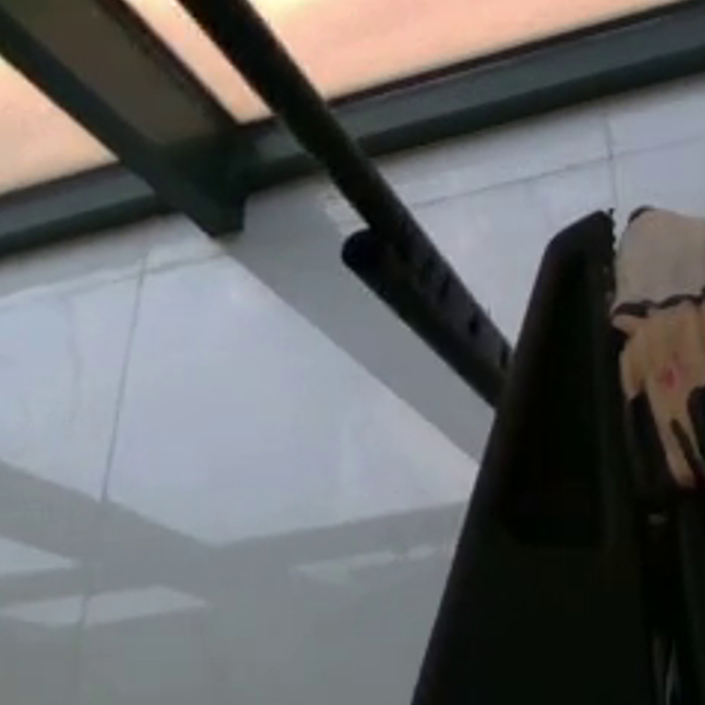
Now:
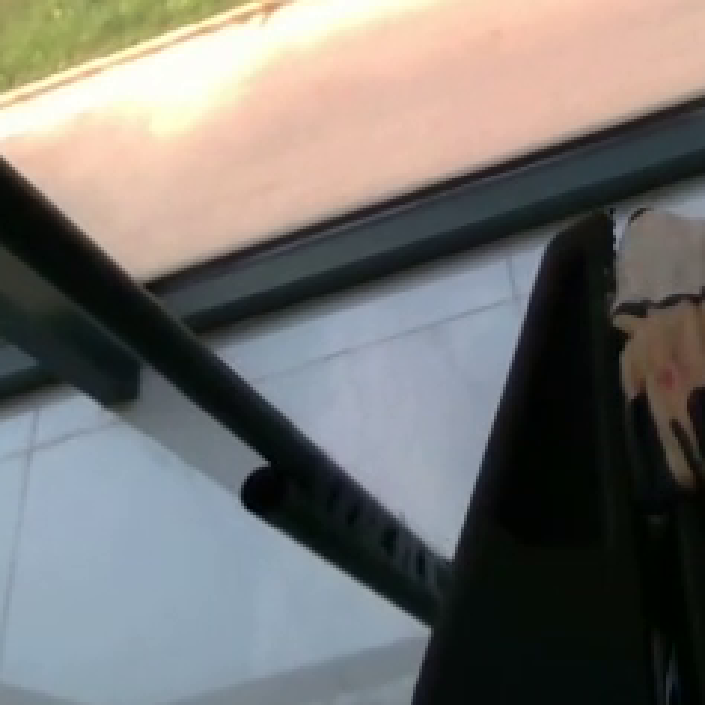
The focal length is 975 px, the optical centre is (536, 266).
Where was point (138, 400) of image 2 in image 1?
[242, 232]
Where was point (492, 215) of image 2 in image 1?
[594, 74]
